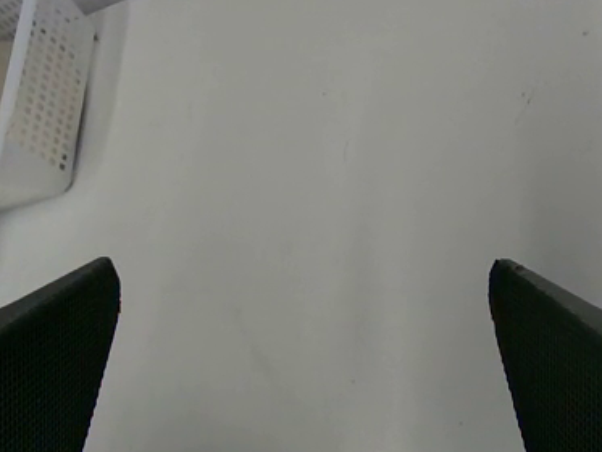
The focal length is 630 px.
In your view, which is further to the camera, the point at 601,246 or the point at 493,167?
the point at 493,167

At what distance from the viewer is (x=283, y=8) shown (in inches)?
20.53

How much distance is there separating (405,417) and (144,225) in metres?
0.28

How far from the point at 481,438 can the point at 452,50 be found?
9.65 inches

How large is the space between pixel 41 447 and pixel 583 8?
15.15 inches

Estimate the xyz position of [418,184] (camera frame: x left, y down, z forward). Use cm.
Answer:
(-7.6, -2.7, 40.6)

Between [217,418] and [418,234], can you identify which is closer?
[418,234]

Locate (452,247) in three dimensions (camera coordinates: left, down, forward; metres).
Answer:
(-0.092, 0.013, 0.381)

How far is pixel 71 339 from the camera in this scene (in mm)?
123

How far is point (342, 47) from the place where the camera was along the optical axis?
0.47 meters

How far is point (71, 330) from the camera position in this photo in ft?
0.40

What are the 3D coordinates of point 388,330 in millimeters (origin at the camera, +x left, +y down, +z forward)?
(-54, 63, 390)

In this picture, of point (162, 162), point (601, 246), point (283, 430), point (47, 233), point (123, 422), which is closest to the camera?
point (601, 246)

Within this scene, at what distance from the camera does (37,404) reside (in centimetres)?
10.8

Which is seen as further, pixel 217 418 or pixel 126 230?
pixel 126 230

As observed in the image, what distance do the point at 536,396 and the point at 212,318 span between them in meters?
0.37

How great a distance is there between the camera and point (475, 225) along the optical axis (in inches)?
14.84

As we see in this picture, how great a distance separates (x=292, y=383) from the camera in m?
0.42

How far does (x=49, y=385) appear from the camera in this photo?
112 millimetres

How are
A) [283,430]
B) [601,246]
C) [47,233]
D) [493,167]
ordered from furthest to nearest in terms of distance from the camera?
[47,233]
[283,430]
[493,167]
[601,246]

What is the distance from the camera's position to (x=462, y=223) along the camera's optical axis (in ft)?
1.25

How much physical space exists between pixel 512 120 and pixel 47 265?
1.435 ft

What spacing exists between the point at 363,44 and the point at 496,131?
5.17 inches
